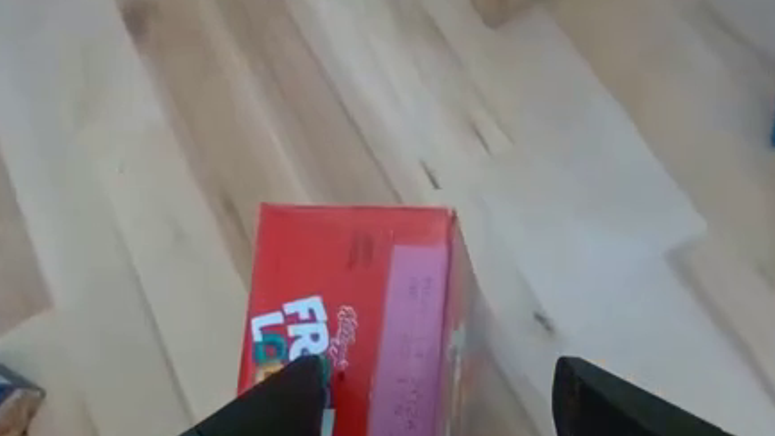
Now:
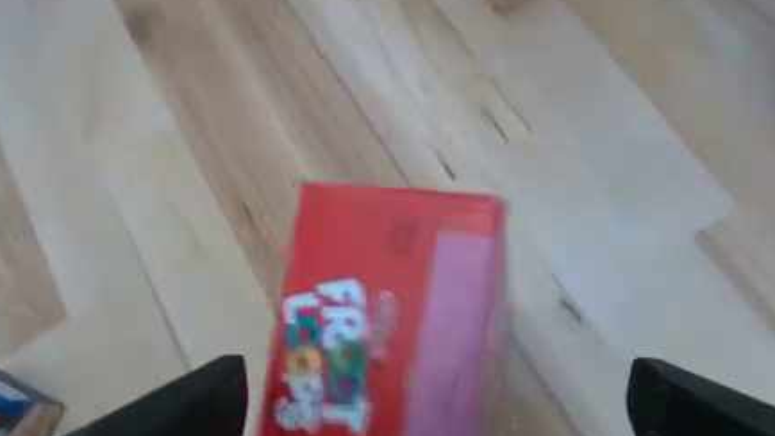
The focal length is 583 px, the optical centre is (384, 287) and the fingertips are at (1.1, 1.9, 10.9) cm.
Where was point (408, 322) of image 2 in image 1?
[368, 335]
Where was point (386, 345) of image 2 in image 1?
[348, 358]
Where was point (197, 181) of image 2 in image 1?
[184, 175]
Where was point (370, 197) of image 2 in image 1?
[329, 215]
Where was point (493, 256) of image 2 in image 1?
[449, 270]
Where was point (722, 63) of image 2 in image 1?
[702, 88]
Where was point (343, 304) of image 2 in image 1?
[307, 321]
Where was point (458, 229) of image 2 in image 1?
[413, 245]
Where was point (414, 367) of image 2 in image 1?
[376, 378]
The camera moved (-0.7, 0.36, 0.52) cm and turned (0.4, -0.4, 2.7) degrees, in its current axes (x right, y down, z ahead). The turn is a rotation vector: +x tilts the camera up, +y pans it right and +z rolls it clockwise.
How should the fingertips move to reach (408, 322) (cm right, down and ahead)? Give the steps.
In image 1: (368, 335)
Lens distortion: small
With the camera's turn undone = (368, 335) rotated by (-0.4, 0.4, -2.7) degrees = (374, 340)
Disparity in x = 374 - 408 = -34 px
Pixels from centre = 374 - 384 = -10 px
Depth = (focal length * move right - pixels from centre * move ahead) / disparity = (583 * (-0.7) - (-10) * 0.52) / (-34) = (-408.1 - (-5.2)) / (-34) = -402.9 / (-34) = 11.8 cm
Right of the camera = (x - centre x) * depth / focal length = (408 - 384) * 11.8 / 583 = 0.5 cm
Down from the camera = (y - centre y) * depth / focal length = (322 - 287) * 11.8 / 583 = 0.7 cm
From the fingertips = (right, down, depth) - fingertips = (0.5, 0.7, 11.8) - (1.1, 1.9, 10.9) = (-0.6, -1.2, 0.9) cm
Would the fingertips close on that exact spot? maybe
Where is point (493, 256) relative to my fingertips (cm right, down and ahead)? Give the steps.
In image 1: (449, 270)
Lens distortion: small
With the camera's turn undone = (449, 270) rotated by (-0.4, 0.4, -2.7) degrees = (452, 271)
Disparity in x = 452 - 493 = -41 px
Pixels from centre = 452 - 384 = 68 px
Depth = (focal length * move right - pixels from centre * move ahead) / disparity = (583 * (-0.7) - 68 * 0.52) / (-41) = (-408.1 - 35.36) / (-41) = -443.46 / (-41) = 10.8 cm
Right of the camera = (x - centre x) * depth / focal length = (493 - 384) * 10.8 / 583 = 2.0 cm
Down from the camera = (y - centre y) * depth / focal length = (256 - 287) * 10.8 / 583 = -0.6 cm
From the fingertips = (right, down, depth) - fingertips = (2.0, -0.6, 10.8) - (1.1, 1.9, 10.9) = (0.9, -2.5, -0.1) cm
Would the fingertips close on that exact spot? no
